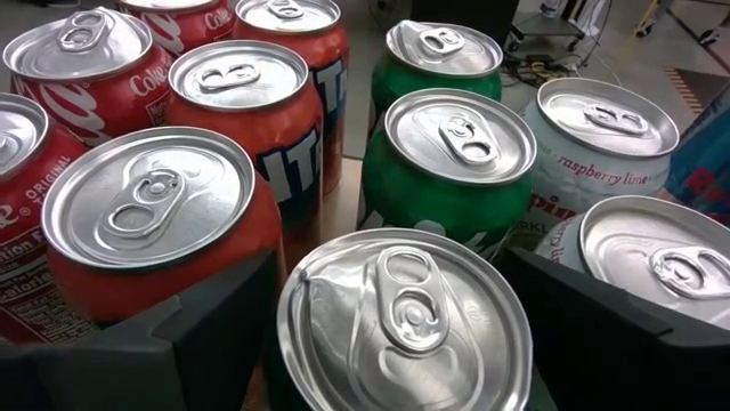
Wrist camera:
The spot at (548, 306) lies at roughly 3 inches from the camera.
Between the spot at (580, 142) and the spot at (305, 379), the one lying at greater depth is the spot at (580, 142).
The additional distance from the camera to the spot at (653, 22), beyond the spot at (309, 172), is 115 inches.
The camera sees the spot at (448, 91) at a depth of 6 inches.
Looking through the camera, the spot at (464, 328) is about 3 inches away.
